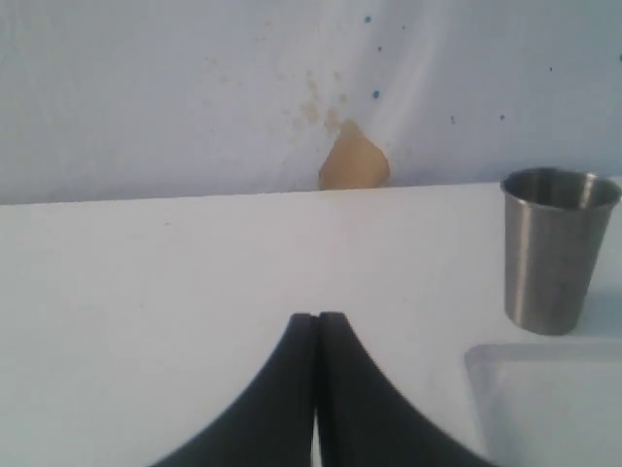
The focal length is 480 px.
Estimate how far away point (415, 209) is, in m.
0.669
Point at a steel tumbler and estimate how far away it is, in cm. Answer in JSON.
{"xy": [556, 251], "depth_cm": 37.5}
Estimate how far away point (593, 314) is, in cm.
43.6
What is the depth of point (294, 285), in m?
0.506
